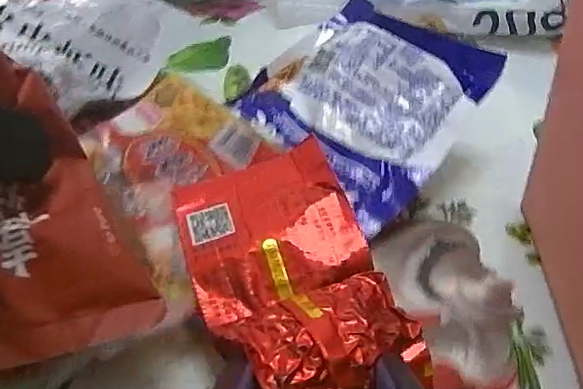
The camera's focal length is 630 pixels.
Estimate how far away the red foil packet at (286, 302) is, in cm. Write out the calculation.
Real size ≈ 4.3 cm
Edges: (216, 335), (371, 265)
Size in the image = √((371 − 216)² + (335 − 265)²) = 170 px
Depth = focal length × real size ÷ size in the image = 630 × 4.3 ÷ 170 = 15.9 cm
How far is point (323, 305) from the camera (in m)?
0.151
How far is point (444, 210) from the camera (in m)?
0.266
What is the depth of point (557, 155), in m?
0.228
